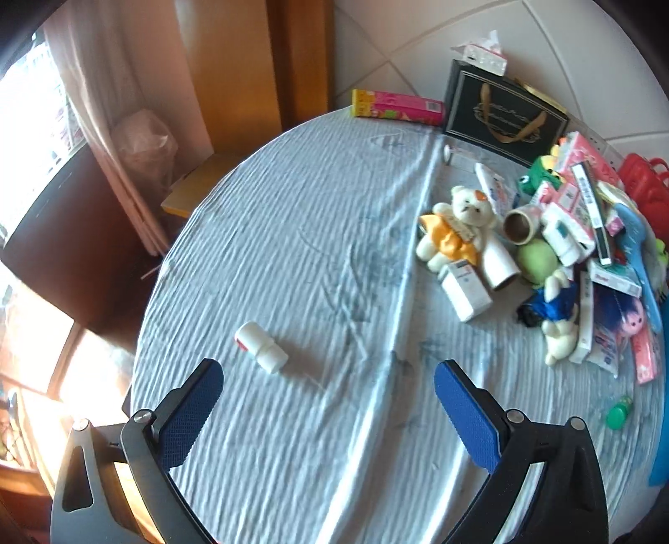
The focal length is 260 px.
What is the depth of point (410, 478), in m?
0.18
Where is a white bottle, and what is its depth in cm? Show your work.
Pixel: (261, 346)
Edges: (240, 327), (283, 367)
Size in the image = √((283 - 240)² + (367 - 327)²) = 59 px
Actual size ≈ 5.5 cm
Depth = focal length · actual size / size in the image = 260 · 5.5 / 59 = 24.2 cm
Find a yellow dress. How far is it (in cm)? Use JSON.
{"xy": [451, 232], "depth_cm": 26.5}
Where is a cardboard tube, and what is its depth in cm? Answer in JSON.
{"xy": [519, 225], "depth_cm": 26.6}
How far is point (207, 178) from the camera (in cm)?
69.2
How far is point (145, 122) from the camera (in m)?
0.68
